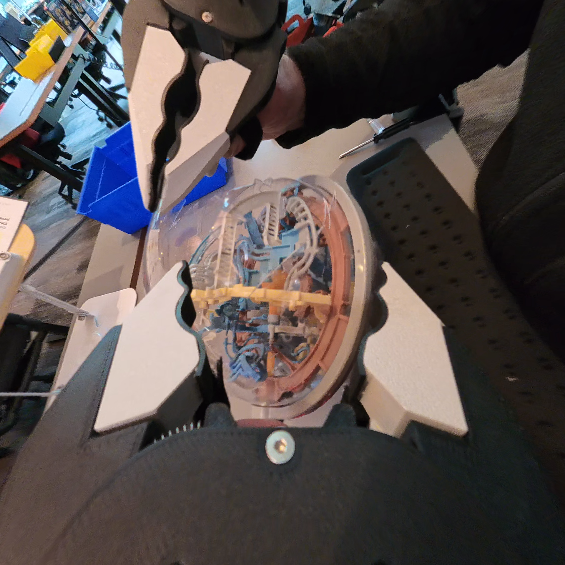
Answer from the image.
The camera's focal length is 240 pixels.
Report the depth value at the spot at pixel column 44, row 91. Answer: approximately 62 in
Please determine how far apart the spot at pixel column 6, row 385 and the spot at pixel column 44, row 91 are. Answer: approximately 72 in
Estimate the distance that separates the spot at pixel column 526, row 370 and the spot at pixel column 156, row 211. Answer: approximately 12 in
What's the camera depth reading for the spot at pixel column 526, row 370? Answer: approximately 8 in
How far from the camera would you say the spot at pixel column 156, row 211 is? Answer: approximately 6 in
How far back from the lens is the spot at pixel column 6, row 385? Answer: approximately 39 in
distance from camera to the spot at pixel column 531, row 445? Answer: approximately 7 in
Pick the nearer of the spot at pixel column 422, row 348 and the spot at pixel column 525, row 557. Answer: the spot at pixel column 525, row 557
